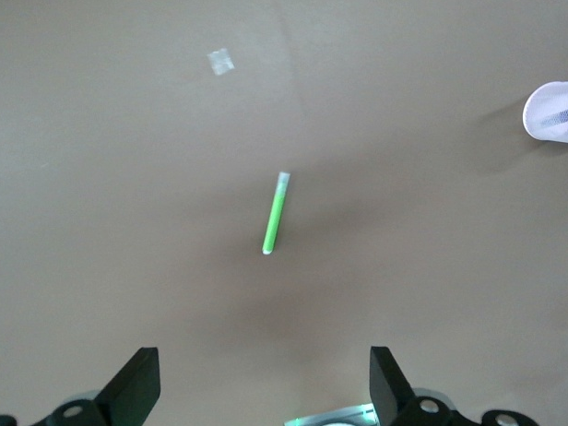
Input: Of the spot at pixel <194, 316> and the spot at pixel <231, 144>, which has the smaller depth?
Output: the spot at pixel <231, 144>
Input: Can you see whether the spot at pixel <119, 100> or the spot at pixel <29, 312> is farther from the camera?
Output: the spot at pixel <29, 312>
Input: The spot at pixel <437, 408>: more than 5 centimeters from the lens or not? (yes/no)
Output: yes
Input: Say the depth of the spot at pixel <442, 290>.
Output: approximately 59.7 centimeters
Input: How much is the distance from the spot at pixel <437, 408> to the spot at pixel <119, 100>?
Output: approximately 53.2 centimeters
Input: I'm checking: the spot at pixel <199, 94> further than 70 centimeters from the camera? (yes/no)
Output: no
